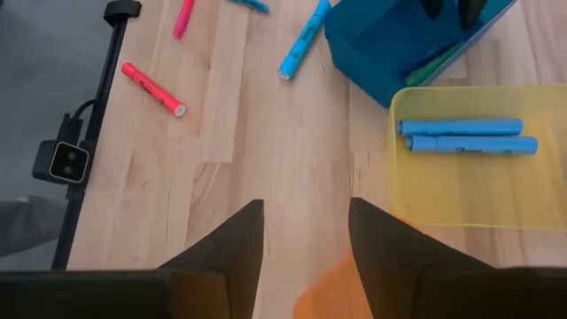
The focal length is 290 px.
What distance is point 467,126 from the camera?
0.30m

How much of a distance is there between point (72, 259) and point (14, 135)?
1.64m

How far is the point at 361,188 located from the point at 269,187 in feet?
0.34

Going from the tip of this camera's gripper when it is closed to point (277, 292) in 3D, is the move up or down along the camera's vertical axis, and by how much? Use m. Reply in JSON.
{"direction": "down", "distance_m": 0.119}

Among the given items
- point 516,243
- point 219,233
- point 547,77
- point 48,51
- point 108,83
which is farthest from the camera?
point 48,51

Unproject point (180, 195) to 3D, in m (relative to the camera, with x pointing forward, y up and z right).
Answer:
(0.348, -0.041, -0.122)

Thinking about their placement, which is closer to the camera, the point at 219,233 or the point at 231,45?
the point at 219,233

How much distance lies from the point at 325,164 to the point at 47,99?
180.2 centimetres

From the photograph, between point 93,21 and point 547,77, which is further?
point 93,21

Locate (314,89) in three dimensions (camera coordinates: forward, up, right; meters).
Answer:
(0.360, 0.091, 0.041)

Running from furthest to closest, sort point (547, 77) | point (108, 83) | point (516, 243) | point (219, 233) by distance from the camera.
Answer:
point (108, 83) > point (547, 77) > point (516, 243) > point (219, 233)

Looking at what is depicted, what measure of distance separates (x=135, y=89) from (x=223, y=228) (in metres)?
0.40

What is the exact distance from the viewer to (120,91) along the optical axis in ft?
1.33

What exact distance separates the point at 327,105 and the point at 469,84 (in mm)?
164

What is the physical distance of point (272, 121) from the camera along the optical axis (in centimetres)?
35.6

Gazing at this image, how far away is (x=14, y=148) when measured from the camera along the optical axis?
1468 millimetres

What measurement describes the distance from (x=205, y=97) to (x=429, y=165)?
28.6 cm

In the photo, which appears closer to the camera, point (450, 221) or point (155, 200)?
point (450, 221)

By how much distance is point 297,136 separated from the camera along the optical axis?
0.35m

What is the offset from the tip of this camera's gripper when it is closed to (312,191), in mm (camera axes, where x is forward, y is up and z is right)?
(215, -15, 25)

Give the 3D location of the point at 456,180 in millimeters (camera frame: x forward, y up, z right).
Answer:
(301, -20, 185)

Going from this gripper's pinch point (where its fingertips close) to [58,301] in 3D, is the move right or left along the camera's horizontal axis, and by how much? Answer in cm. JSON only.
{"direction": "left", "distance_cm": 3.8}

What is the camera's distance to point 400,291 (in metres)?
0.07

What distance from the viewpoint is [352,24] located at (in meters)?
0.35

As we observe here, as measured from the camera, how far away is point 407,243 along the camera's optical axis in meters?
0.07

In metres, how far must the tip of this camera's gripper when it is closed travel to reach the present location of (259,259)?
0.03

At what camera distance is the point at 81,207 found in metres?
0.36
